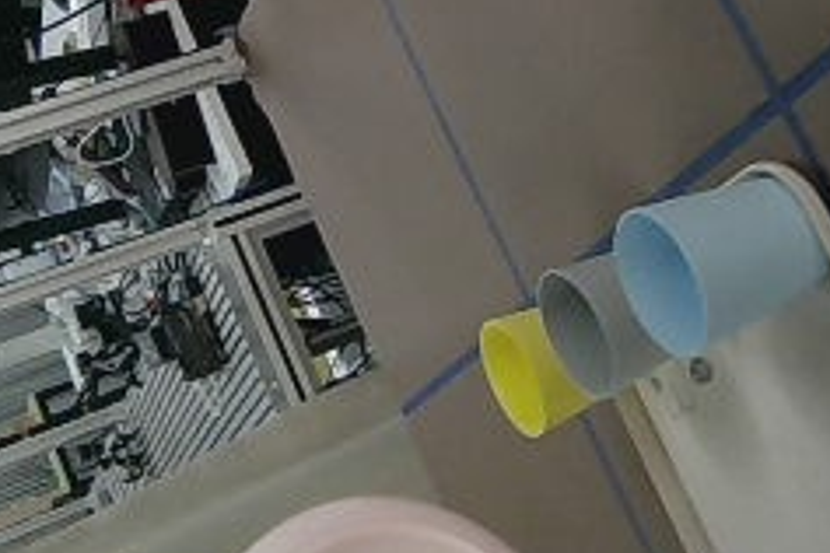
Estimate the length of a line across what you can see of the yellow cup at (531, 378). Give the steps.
Actual size ≈ 8.0 cm
Endpoints: (493, 318), (558, 422)
Size in pixels = √((558 − 493)² + (422 − 318)²) = 123 px
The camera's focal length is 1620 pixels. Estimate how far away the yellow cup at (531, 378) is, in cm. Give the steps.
Distance from the camera = focal length × actual size ÷ size in pixels = 1620 × 8.0 ÷ 123 = 105.4 cm
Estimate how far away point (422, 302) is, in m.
1.37
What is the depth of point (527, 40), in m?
1.03
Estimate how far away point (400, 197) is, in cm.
133.8
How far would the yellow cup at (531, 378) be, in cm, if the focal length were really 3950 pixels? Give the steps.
Distance from the camera = focal length × actual size ÷ size in pixels = 3950 × 8.0 ÷ 123 = 256.9 cm
